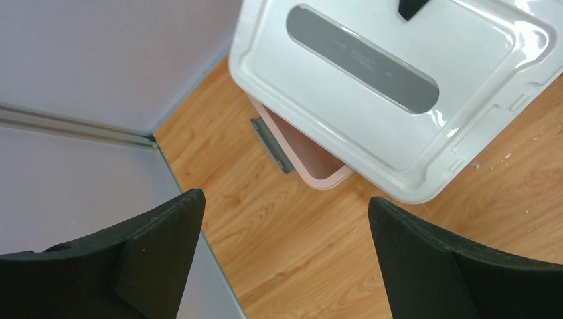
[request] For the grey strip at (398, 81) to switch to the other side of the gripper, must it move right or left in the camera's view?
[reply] Left.
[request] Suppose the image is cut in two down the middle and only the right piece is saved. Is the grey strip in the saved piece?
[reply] Yes.
